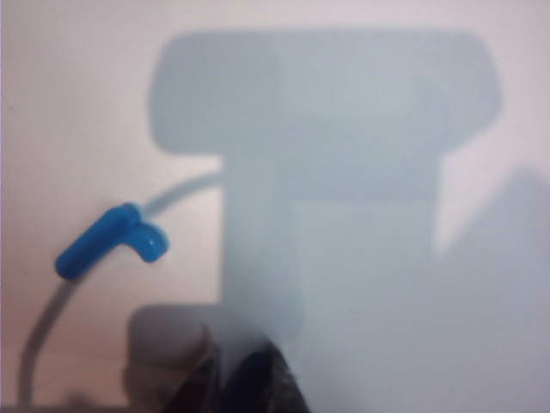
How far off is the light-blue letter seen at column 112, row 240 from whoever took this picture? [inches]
3.6 inches
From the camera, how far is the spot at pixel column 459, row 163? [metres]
0.094 metres
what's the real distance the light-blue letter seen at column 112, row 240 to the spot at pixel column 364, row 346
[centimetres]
6.8 centimetres
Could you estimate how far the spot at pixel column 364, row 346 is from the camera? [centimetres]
10.1 centimetres
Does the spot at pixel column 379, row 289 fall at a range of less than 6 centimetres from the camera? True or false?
False
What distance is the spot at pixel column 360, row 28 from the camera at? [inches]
3.5 inches
